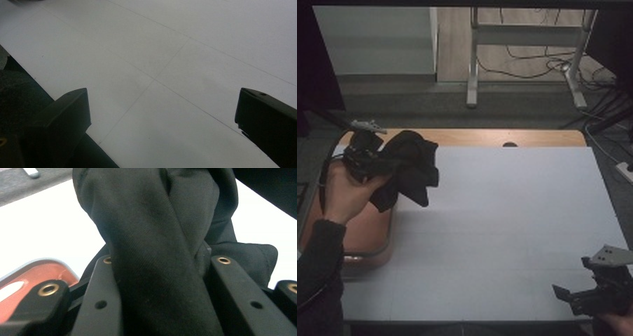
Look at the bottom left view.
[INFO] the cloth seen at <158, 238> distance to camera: 60 millimeters
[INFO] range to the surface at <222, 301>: 65 millimeters
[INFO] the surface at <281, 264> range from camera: 371 millimeters
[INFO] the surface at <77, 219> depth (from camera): 333 millimeters
